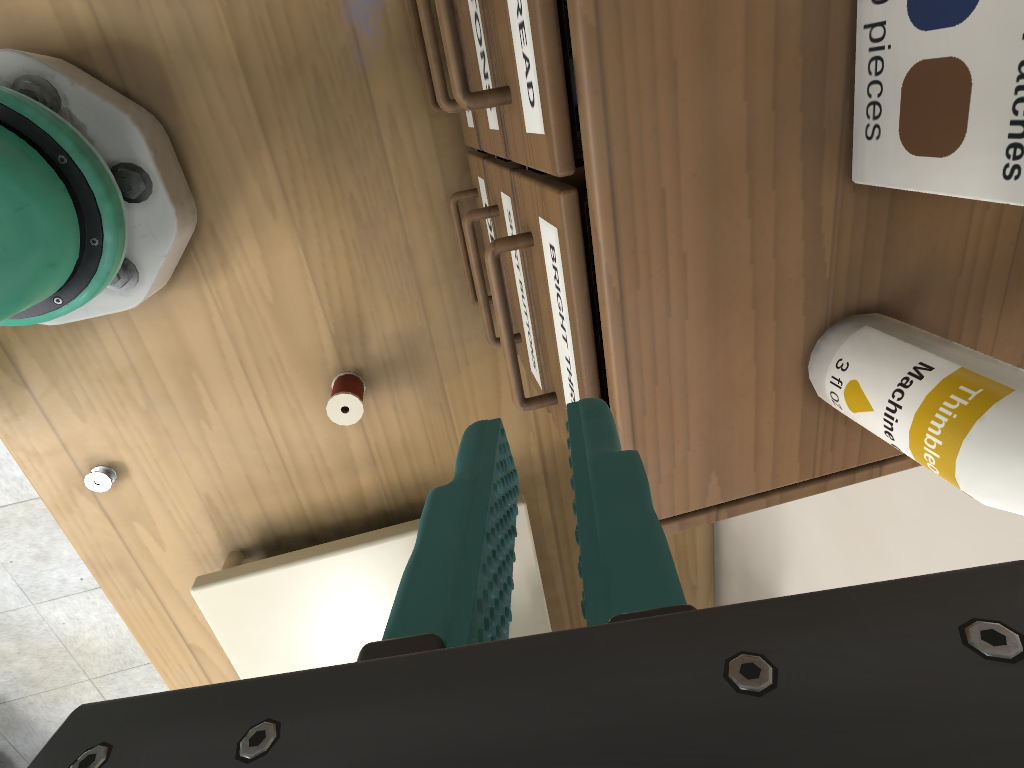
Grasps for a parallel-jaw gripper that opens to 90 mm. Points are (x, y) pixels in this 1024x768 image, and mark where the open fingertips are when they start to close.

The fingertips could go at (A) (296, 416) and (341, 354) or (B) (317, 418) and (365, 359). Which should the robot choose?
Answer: B

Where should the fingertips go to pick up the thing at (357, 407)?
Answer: [[317, 389], [377, 397]]

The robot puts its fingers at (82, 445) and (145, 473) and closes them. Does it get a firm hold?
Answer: No

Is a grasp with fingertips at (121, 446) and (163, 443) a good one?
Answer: No

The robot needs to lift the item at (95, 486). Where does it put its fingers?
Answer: [[79, 463], [125, 487]]

